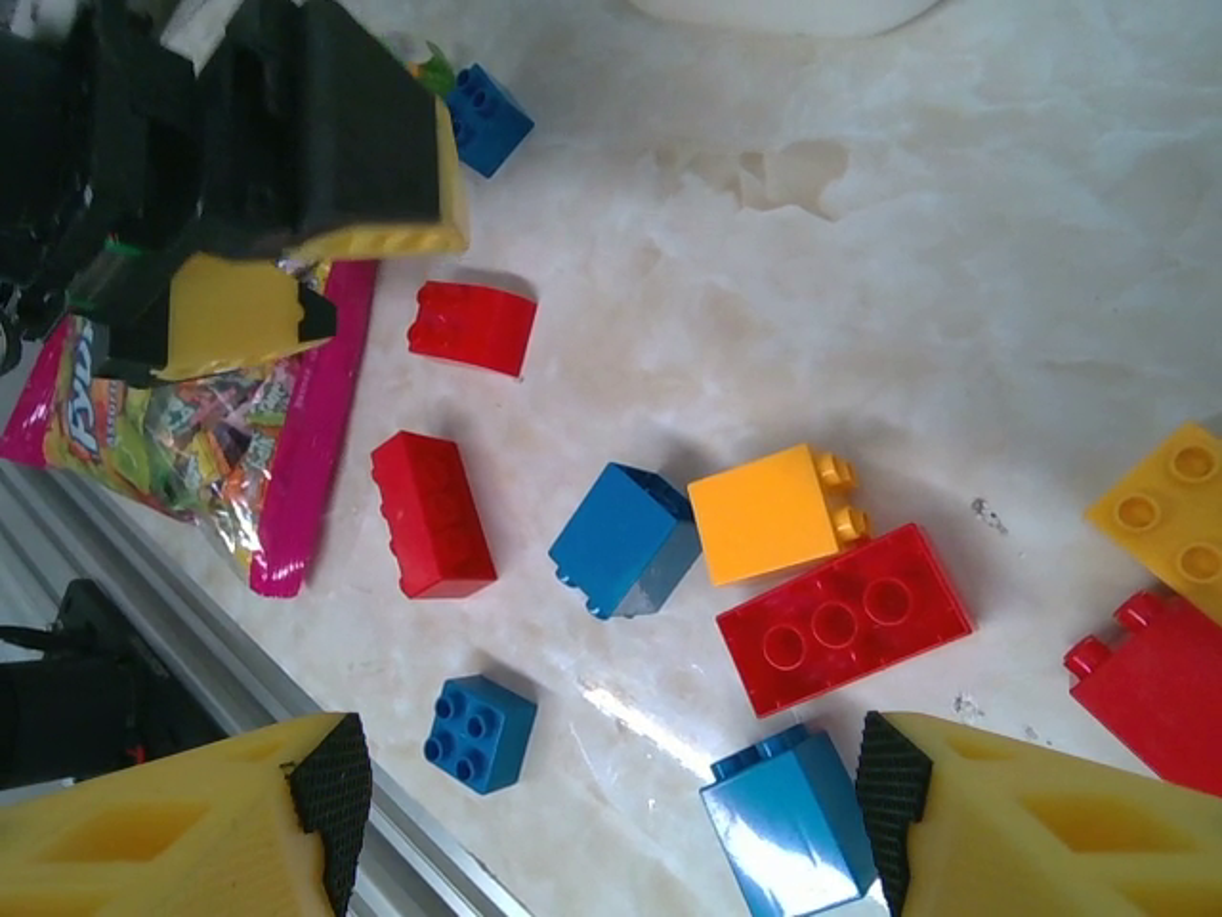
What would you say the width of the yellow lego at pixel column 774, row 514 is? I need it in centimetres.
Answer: About 3 cm.
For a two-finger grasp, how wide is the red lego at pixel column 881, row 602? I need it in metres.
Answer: About 0.03 m.
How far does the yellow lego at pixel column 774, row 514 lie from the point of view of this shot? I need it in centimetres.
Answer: About 21 cm.
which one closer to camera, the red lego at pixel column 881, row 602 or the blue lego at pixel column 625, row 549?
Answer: The red lego.
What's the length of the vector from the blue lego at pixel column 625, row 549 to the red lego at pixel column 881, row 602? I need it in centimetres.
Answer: About 8 cm.
